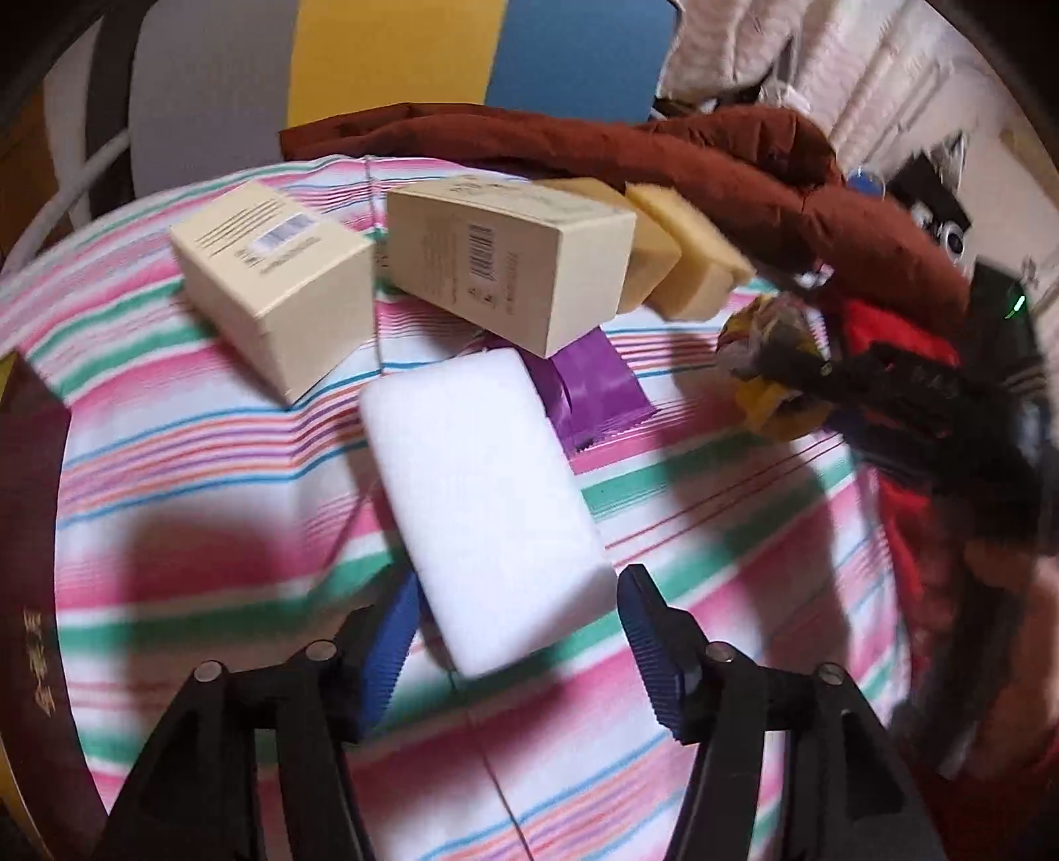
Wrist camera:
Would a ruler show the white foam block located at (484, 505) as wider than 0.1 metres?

Nope

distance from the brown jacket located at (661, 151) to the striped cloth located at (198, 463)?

Around 0.350 metres.

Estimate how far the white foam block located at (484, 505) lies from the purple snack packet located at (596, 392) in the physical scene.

Looks like 0.065 metres.

